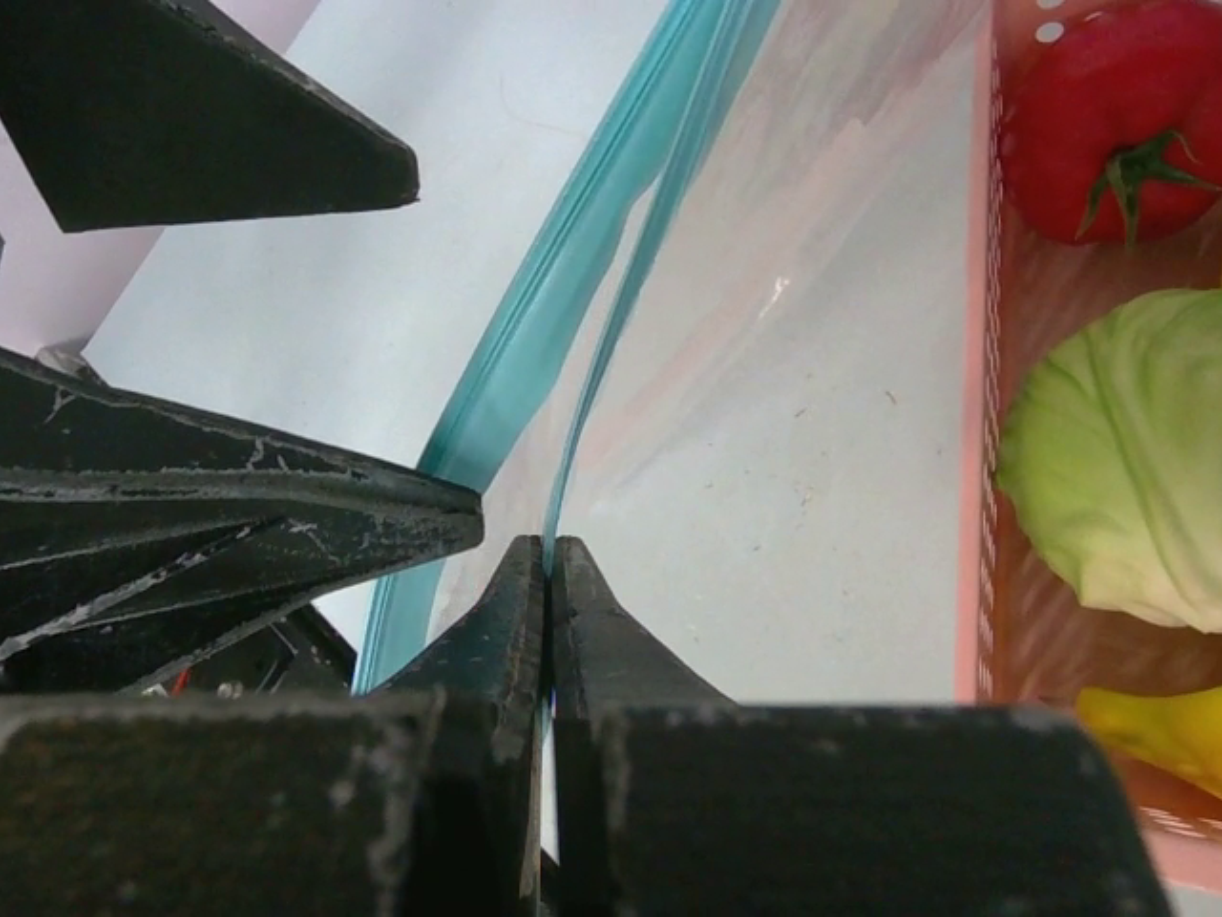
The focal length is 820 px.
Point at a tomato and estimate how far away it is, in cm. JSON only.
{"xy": [1150, 96], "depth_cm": 26.4}
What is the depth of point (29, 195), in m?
0.612
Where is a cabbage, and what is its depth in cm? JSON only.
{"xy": [1179, 430], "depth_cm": 21.5}
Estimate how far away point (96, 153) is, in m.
0.167
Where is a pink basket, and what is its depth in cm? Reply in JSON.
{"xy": [1043, 648], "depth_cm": 28.8}
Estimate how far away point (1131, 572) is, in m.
0.229
